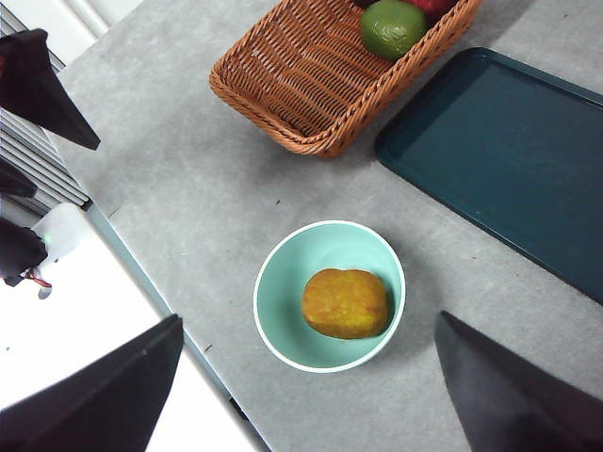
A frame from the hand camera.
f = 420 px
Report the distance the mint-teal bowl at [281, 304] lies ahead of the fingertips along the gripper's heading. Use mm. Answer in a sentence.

Along the gripper's pointing direction, the mint-teal bowl at [281, 304] lies ahead of the fingertips by 210 mm.

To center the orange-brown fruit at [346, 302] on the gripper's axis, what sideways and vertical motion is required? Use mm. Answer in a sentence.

Aligning the claw with the orange-brown fruit at [346, 302] in the end effector's frame takes 28 mm to the right and 101 mm down.

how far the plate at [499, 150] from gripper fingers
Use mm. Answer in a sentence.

The plate at [499, 150] lies roughly 329 mm from the fingertips.

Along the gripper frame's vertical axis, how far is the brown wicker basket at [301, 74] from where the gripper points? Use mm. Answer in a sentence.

The up/down move of the end effector in its own frame that lines it up with the brown wicker basket at [301, 74] is 56 mm up.

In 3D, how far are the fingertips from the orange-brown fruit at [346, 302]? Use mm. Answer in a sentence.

The orange-brown fruit at [346, 302] sits 206 mm from the gripper's fingertips.

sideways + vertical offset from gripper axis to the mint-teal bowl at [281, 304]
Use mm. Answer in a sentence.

The alignment correction needed for the mint-teal bowl at [281, 304] in the end effector's frame is 24 mm to the left and 123 mm down.

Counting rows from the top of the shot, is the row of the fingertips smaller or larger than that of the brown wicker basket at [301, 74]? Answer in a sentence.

The row number is larger for the fingertips.

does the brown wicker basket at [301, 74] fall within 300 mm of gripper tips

no

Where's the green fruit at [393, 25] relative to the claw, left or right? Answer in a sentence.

The lateral correction needed for the green fruit at [393, 25] is to the right.

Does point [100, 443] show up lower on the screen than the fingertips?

Yes.

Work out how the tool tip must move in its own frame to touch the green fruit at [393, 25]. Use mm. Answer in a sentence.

In the end effector's own frame, reaching the green fruit at [393, 25] takes a move of 82 mm to the right, 103 mm up and 355 mm forward.

